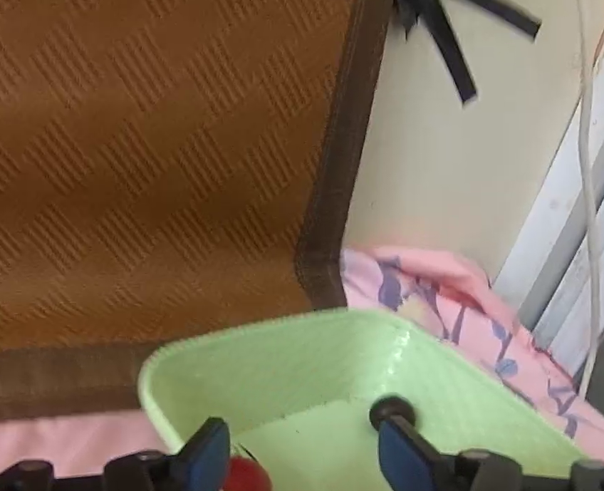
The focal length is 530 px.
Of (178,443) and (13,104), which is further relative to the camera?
(13,104)

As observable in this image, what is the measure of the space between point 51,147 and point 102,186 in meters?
0.036

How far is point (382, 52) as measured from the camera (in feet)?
1.046

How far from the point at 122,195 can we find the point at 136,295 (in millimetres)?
60

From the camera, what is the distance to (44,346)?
0.248 meters

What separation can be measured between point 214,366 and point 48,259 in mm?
121

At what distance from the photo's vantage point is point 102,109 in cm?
25.3

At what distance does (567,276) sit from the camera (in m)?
0.499

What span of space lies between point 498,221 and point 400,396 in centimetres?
28.4

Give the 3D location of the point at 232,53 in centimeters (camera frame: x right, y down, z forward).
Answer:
(-3.7, -10.4, 27.3)

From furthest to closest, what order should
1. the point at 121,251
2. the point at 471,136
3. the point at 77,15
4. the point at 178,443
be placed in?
the point at 471,136
the point at 121,251
the point at 77,15
the point at 178,443

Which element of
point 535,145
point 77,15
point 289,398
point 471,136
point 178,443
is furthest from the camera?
point 535,145

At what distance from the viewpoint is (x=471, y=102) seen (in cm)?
40.4

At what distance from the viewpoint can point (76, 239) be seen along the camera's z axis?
0.277 m

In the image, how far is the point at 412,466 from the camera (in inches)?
4.47

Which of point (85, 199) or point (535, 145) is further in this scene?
point (535, 145)

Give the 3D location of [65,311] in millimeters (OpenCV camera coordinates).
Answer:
(-131, 34, 271)

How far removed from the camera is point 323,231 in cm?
36.1

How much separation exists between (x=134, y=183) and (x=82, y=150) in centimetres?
3.6

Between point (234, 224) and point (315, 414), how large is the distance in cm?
12.4

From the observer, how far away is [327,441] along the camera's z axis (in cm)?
26.2

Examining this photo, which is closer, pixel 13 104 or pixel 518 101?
pixel 13 104

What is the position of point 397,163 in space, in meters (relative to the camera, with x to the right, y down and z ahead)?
(0.073, -0.063, 0.400)
